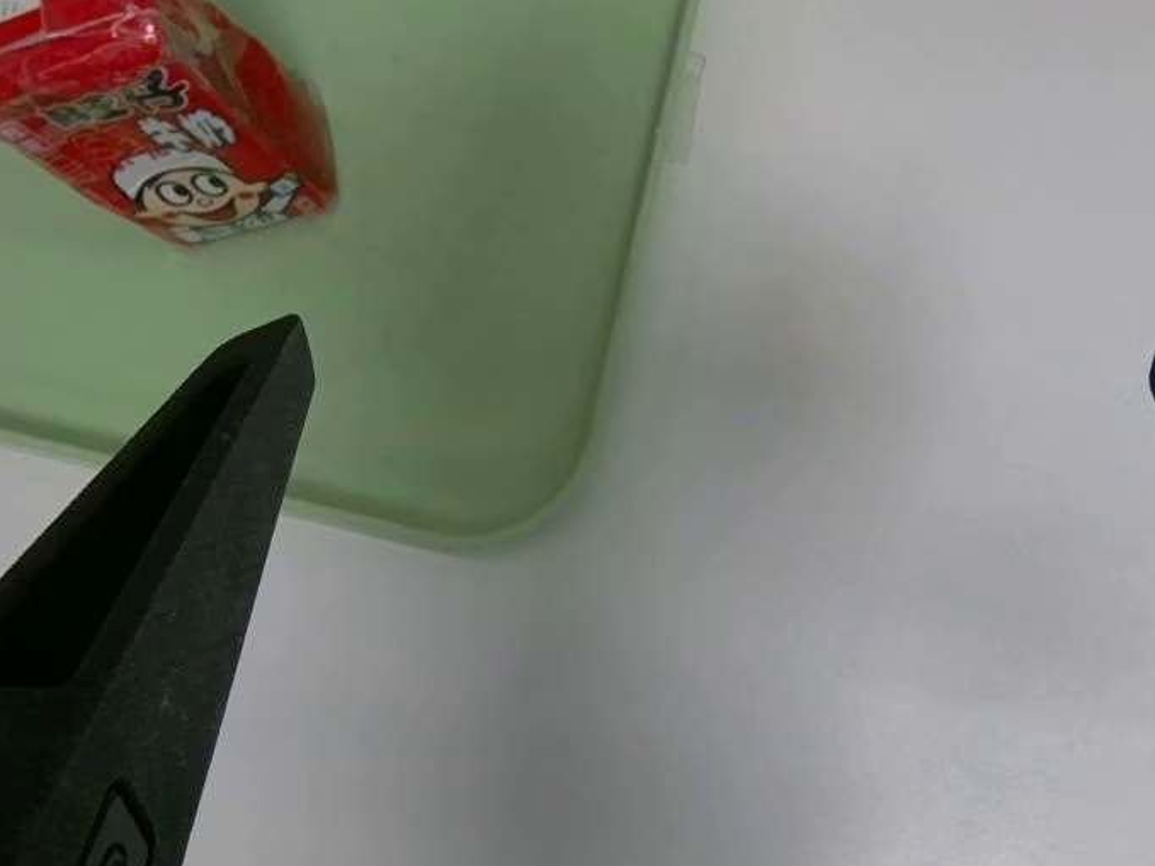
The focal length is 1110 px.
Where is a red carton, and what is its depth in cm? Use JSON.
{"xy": [106, 70], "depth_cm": 21.9}
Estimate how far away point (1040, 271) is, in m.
0.277
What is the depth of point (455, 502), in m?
0.286
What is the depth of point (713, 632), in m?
0.275
